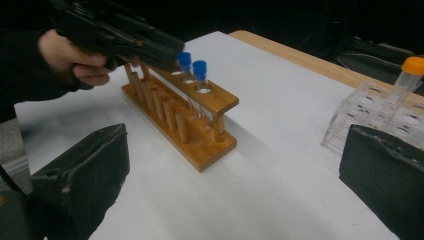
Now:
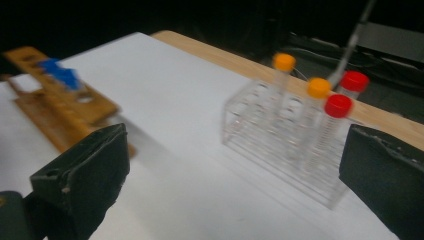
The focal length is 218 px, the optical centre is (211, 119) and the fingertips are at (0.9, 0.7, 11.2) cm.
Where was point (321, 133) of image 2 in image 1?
out of view
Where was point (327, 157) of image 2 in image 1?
out of view
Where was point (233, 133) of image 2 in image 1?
[332, 135]
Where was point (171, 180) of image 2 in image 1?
[274, 175]
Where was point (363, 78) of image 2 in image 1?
out of view
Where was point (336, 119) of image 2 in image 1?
out of view
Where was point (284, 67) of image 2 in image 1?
[417, 71]
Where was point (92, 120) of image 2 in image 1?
[216, 110]
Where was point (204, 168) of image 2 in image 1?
[306, 167]
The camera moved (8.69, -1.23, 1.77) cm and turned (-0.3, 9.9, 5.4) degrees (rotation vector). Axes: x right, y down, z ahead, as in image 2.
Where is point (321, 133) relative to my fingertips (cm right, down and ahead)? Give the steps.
Same point in image 1: out of view, so can't triangulate
Depth: about 20.6 cm
Right of the camera = (x - centre x) * depth / focal length = (321 - 211) * 20.6 / 218 = 10.4 cm
Down from the camera = (y - centre y) * depth / focal length = (133 - 119) * 20.6 / 218 = 1.3 cm
Offset = (right, down, depth) - fingertips = (10.4, 1.3, 20.6) - (0.9, 0.7, 11.2) = (9.5, 0.6, 9.4) cm
Between the fingers? no
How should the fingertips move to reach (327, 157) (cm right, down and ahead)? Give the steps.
Same point in image 1: out of view, so can't triangulate
Depth: about 20.8 cm
Right of the camera = (x - centre x) * depth / focal length = (327 - 211) * 20.8 / 218 = 11.1 cm
Down from the camera = (y - centre y) * depth / focal length = (157 - 119) * 20.8 / 218 = 3.6 cm
Offset = (right, down, depth) - fingertips = (11.1, 3.6, 20.8) - (0.9, 0.7, 11.2) = (10.2, 2.9, 9.6) cm
Between the fingers? no
